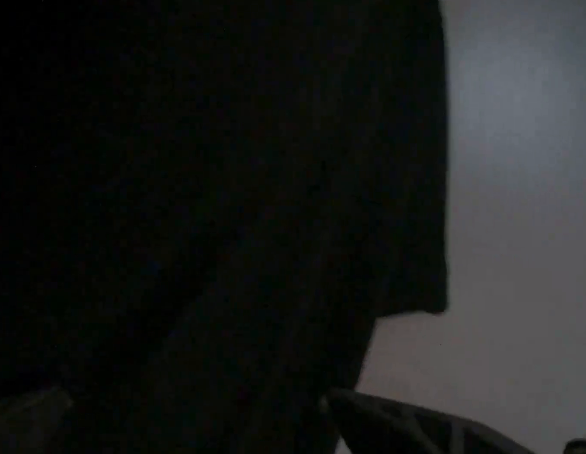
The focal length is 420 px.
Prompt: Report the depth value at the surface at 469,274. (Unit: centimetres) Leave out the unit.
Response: 31.4

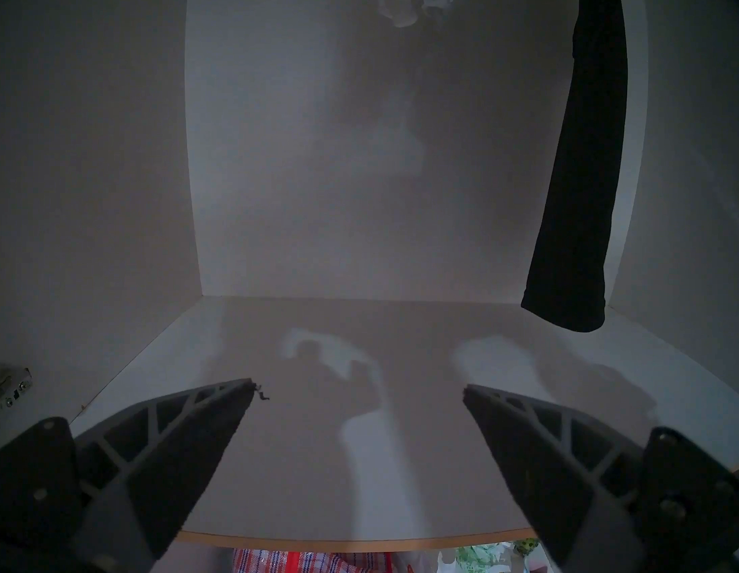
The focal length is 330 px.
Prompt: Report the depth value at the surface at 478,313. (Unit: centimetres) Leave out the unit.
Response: 67.3

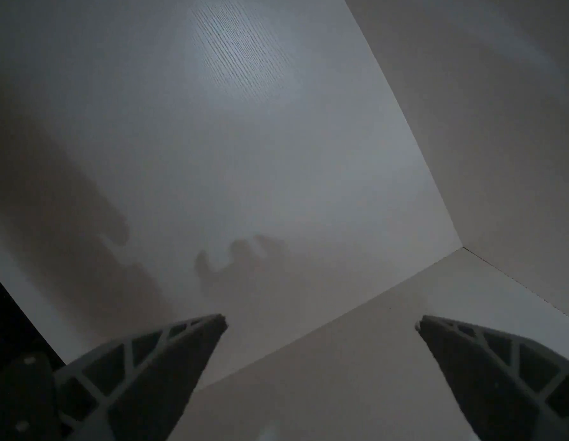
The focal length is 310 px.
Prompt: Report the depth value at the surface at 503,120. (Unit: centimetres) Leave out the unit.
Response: 22.6

